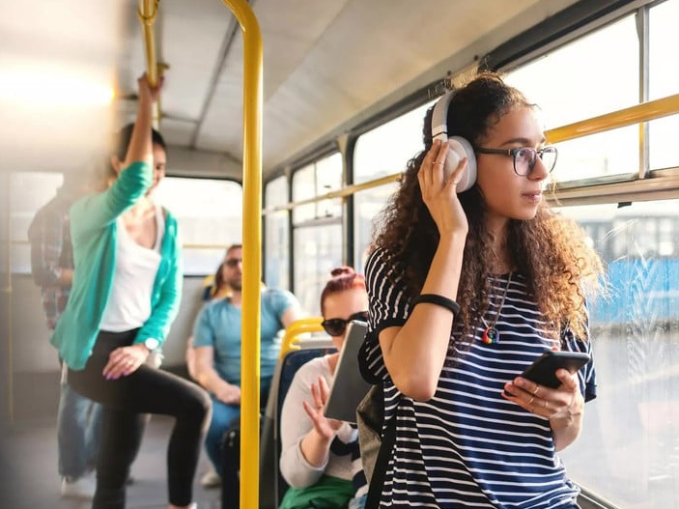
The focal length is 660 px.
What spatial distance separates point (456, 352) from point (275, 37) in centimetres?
284

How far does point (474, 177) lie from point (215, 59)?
3500 mm

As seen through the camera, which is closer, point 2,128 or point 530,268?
point 530,268

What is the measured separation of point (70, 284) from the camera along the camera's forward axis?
2185mm

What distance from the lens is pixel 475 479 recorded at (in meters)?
0.97

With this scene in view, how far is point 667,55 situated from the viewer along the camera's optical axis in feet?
4.90

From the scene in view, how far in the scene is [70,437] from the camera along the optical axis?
3.20 m

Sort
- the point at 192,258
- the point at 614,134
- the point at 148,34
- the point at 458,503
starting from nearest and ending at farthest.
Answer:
the point at 458,503 → the point at 614,134 → the point at 148,34 → the point at 192,258

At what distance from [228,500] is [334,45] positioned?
2.20m

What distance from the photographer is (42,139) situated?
2.57 m

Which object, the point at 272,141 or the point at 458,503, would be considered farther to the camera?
the point at 272,141

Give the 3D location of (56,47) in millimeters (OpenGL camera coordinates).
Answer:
(-1166, 860, -2882)

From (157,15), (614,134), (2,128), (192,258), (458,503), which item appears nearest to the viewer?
(458,503)

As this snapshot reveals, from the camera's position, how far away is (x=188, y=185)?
21.4ft

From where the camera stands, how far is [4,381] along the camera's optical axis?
3.01 m

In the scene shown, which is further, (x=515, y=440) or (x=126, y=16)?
(x=126, y=16)

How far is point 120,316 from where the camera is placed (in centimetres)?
221

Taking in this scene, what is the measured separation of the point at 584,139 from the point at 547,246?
2.45 ft

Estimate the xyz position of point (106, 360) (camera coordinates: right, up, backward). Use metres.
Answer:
(-0.74, -0.34, -2.22)

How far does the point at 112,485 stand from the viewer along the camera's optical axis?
244 centimetres

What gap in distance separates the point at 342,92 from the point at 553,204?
7.20 ft

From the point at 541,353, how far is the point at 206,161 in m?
5.66

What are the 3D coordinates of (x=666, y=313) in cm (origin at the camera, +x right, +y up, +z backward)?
(80, -14, -153)
